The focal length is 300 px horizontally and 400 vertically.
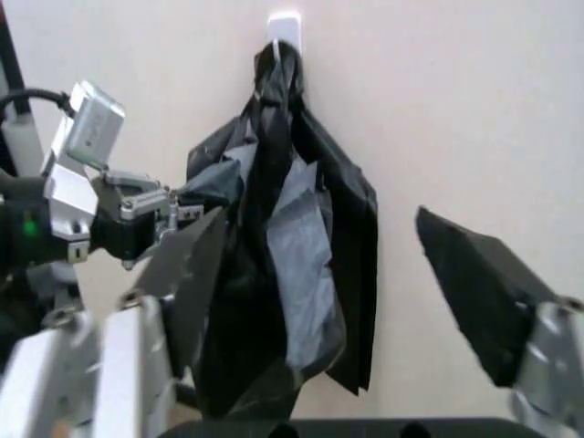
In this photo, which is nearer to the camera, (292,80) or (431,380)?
(292,80)

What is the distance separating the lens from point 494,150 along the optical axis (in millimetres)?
381

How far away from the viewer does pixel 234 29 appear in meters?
0.452

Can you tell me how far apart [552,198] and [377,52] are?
0.266 meters

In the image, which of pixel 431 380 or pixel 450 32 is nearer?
pixel 450 32

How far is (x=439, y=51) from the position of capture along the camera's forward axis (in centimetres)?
37.2

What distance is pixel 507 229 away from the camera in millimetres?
401

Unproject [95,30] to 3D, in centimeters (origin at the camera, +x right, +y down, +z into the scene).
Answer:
(-35.5, -26.0, 53.6)

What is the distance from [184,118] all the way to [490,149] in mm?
477

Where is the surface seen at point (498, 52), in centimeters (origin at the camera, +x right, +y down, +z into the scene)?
(25.3, -15.1, 35.2)

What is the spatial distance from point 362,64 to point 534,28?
0.194 metres

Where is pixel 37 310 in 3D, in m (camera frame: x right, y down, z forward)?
(-0.784, 0.213, 0.912)

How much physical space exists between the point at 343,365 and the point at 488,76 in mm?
379

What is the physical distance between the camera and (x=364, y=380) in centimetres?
49.1

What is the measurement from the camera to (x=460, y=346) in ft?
1.542

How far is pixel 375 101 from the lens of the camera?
0.414 meters

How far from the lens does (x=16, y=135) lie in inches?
36.03

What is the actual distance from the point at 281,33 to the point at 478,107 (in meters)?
0.274

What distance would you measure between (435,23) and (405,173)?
0.486ft

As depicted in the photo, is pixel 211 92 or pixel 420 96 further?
pixel 211 92

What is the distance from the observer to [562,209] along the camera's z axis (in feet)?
1.225
